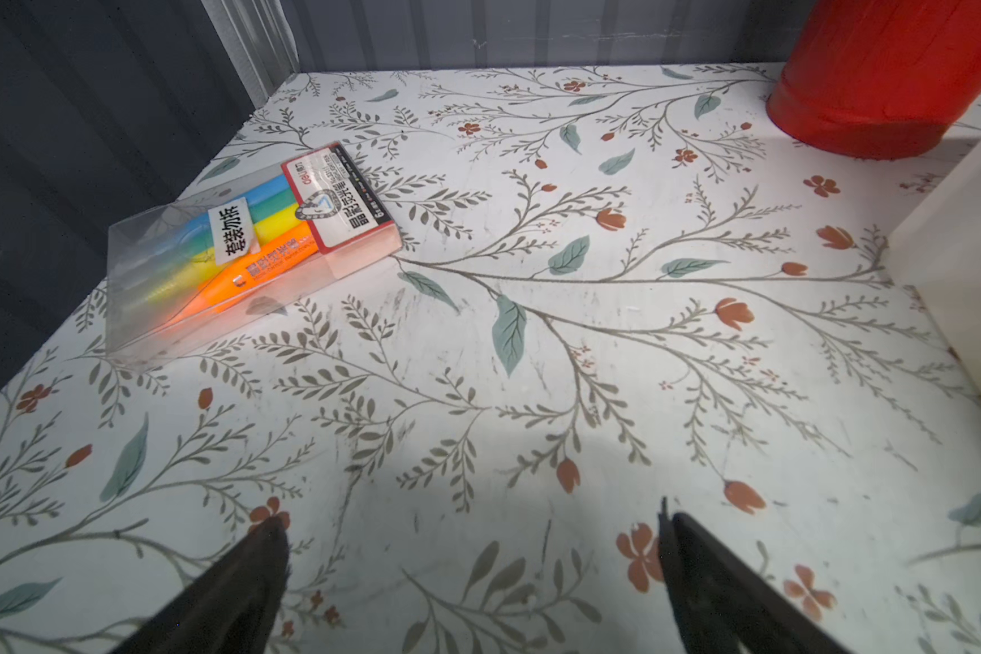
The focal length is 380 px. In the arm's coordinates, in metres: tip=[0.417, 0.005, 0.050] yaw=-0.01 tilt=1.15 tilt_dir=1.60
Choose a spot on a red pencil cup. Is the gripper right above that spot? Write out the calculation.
Red pencil cup: pixel (894, 60)
Spot straight below the gripper: (482, 565)
Offset right in the picture ≈ 0.211 m
Offset up in the picture ≈ 0.188 m
Picture right, in the arm's axes = (cos(yaw), sin(yaw)) = (cos(-0.01), sin(-0.01)) = (1.000, -0.010)
Picture up, in the arm's axes = (-sin(yaw), cos(yaw)) = (0.010, 1.000)
Move = offset right × picture right + offset up × picture up = 0.211 × (1.000, -0.010) + 0.188 × (0.010, 1.000) = (0.213, 0.186) m
Target = tip + move = (0.417, 0.005) + (0.213, 0.186) = (0.630, 0.191) m
Distance to move = √(0.213² + 0.186²) = 0.283 m
Lined up (within 0.02 m)? 0.283 ≥ 0.02, so no
